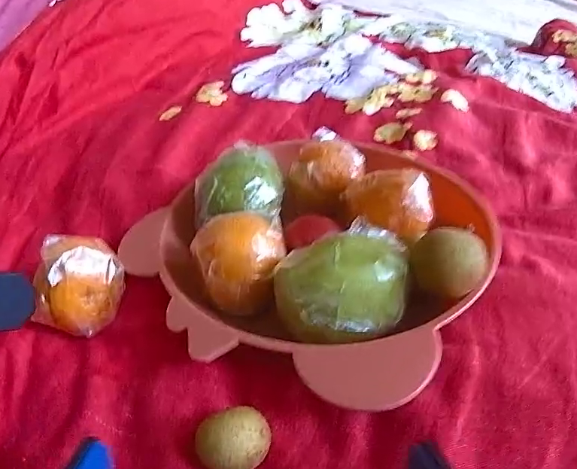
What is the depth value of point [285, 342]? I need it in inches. 5.8 inches
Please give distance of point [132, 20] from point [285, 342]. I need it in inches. 14.9 inches
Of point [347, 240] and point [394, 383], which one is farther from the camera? Point [347, 240]
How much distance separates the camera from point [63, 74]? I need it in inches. 14.5 inches
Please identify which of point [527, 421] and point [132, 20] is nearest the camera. Point [527, 421]
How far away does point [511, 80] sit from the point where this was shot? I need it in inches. 12.7 inches
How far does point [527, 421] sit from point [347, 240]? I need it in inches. 3.4 inches
